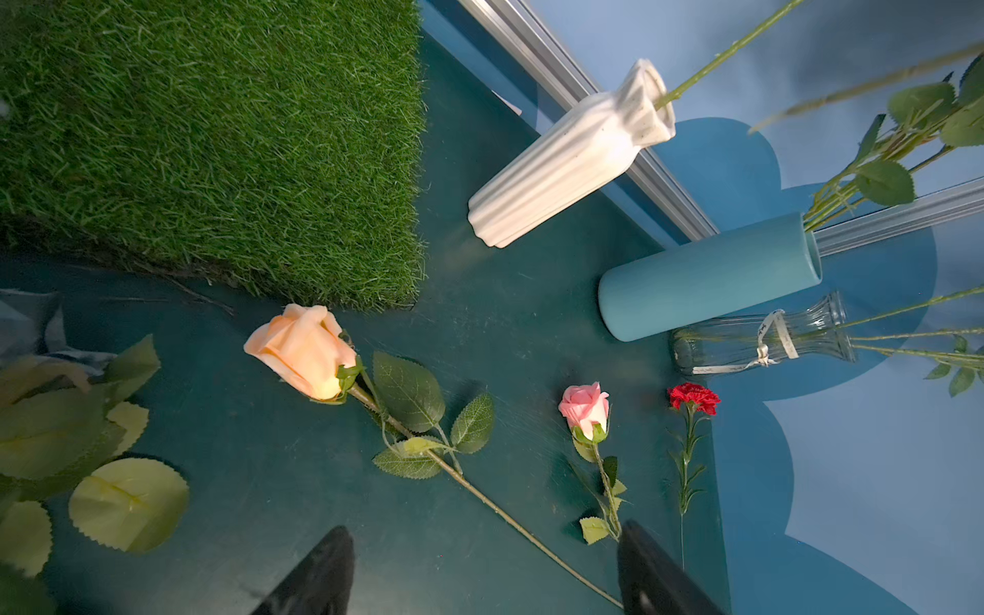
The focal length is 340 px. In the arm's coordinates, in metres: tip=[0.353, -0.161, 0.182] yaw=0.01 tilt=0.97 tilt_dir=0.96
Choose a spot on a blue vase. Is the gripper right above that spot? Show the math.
Blue vase: pixel (715, 276)
Where the gripper would land: (317, 474)
Error right in the picture ≈ 0.330 m
Error up in the picture ≈ 0.171 m
Picture right, in the arm's axes = (cos(yaw), sin(yaw)) = (cos(0.01), sin(0.01)) = (1.000, 0.010)
Picture up, in the arm's axes = (-sin(yaw), cos(yaw)) = (-0.010, 1.000)
Move = error right × picture right + error up × picture up = 0.330 × (1.000, 0.010) + 0.171 × (-0.010, 1.000) = (0.328, 0.174) m
Target = tip + move = (0.353, -0.161) + (0.328, 0.174) = (0.681, 0.013) m
Distance to move = √(0.328² + 0.174²) = 0.371 m
Lined up (within 0.02 m)? 0.371 ≥ 0.02, so no
